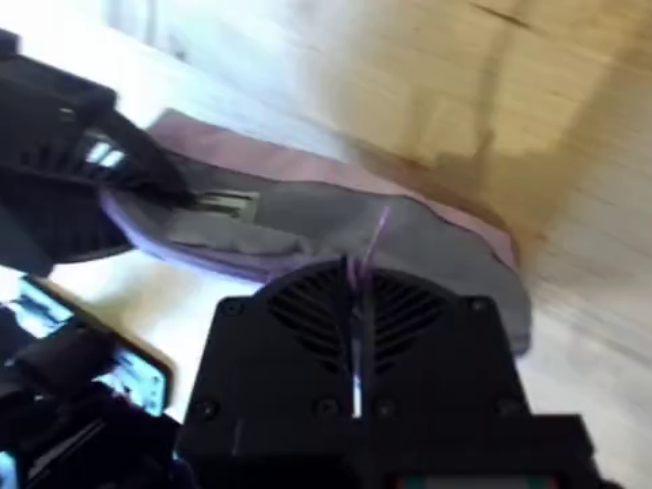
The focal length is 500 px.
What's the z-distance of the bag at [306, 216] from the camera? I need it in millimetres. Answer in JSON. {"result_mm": 233}
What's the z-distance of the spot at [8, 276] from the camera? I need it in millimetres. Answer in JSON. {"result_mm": 556}
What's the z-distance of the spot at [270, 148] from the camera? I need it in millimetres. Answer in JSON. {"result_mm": 266}
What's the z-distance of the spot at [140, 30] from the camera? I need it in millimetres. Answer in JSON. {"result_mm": 339}
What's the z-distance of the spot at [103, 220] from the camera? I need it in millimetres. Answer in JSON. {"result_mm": 237}
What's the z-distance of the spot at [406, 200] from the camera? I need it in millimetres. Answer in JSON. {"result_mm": 241}
